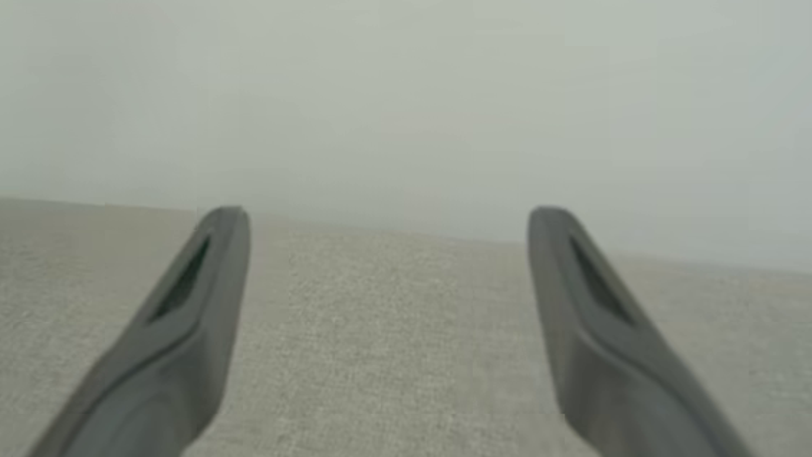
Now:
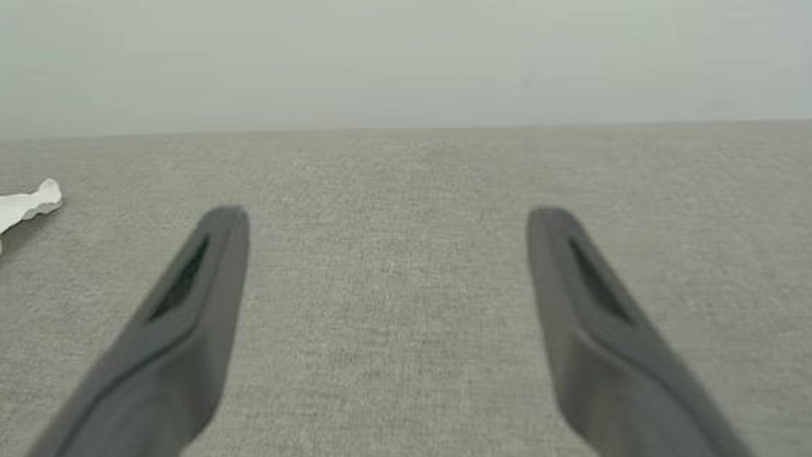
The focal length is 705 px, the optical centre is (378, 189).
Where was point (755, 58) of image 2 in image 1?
out of view
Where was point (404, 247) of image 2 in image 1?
[463, 399]
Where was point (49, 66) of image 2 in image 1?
[103, 124]
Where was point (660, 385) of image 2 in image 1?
on the gripper
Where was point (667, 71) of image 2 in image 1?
[739, 203]
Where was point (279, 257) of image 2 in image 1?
[326, 393]
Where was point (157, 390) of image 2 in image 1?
on the gripper
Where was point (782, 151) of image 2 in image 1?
out of view
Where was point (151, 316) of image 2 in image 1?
on the gripper
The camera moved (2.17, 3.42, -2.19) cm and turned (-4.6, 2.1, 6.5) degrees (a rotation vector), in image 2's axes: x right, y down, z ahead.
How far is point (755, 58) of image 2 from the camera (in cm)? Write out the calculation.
In image 1: out of view, so can't triangulate
Depth ≈ 57.9 cm
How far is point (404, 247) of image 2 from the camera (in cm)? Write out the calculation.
In image 1: (463, 399)
Lens distortion: small
Without the rotation = (463, 399) rotated by (4.6, -2.1, -6.5) degrees = (455, 329)
Disparity in y = 329 - 247 = 82 px
Pixels from centre = 329 - 189 = 140 px
Depth = (focal length * move down - pixels from centre * move ahead) / disparity = (705 * 3.42 - 140 * (-2.19)) / 82 = (2411.1 - (-306.6)) / 82 = 2717.7 / 82 = 33.1 cm
